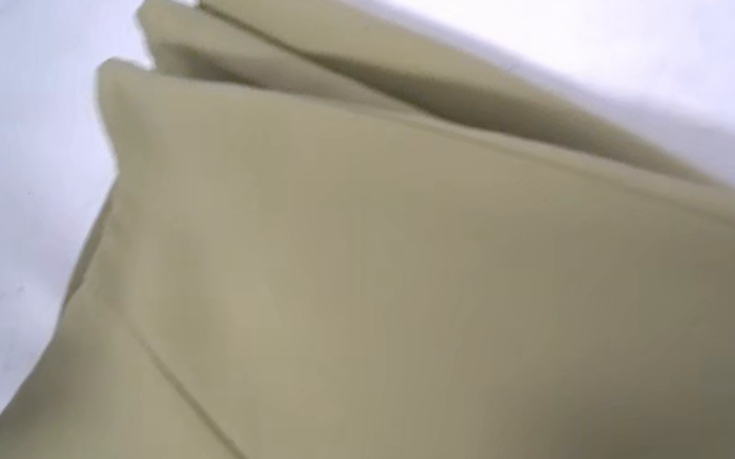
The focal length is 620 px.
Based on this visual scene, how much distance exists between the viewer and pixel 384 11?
0.186 meters

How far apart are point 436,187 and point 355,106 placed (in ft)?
0.115

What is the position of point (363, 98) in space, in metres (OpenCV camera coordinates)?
(-0.001, -0.033, 0.171)

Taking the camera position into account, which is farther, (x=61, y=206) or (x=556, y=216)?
(x=61, y=206)

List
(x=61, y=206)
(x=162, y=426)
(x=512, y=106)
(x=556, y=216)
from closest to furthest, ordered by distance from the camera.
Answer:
(x=556, y=216), (x=512, y=106), (x=162, y=426), (x=61, y=206)

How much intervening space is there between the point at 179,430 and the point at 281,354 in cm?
4.0

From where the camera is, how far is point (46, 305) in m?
0.247

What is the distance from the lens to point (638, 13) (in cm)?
14.8

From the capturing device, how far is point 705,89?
13.7 centimetres

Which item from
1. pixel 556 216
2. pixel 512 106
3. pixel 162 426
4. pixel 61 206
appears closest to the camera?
pixel 556 216

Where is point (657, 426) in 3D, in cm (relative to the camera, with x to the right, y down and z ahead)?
(5.6, 3.6, 11.8)

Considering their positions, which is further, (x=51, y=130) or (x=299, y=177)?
(x=51, y=130)

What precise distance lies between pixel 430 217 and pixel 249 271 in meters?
0.053

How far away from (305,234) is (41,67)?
0.187 metres

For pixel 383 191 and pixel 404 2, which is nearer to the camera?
pixel 383 191

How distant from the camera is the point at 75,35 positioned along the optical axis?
10.57 inches

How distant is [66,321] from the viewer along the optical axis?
207 millimetres

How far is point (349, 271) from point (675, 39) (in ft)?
0.299

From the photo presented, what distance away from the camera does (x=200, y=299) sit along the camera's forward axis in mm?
174

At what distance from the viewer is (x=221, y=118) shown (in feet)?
0.581

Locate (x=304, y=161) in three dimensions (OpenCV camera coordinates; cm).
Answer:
(-1.6, -1.6, 16.1)

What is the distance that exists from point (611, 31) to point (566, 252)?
5.6 cm

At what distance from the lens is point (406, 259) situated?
14.6cm
